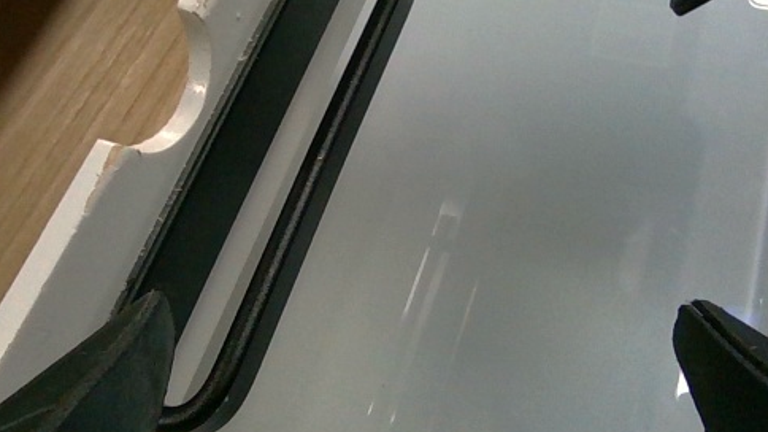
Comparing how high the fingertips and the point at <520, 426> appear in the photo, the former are higher.
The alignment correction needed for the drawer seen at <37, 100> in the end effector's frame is 14.2 cm left and 3.0 cm down.
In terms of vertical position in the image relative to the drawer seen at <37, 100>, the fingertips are further down.
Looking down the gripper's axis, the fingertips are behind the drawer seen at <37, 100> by 16.3 cm.
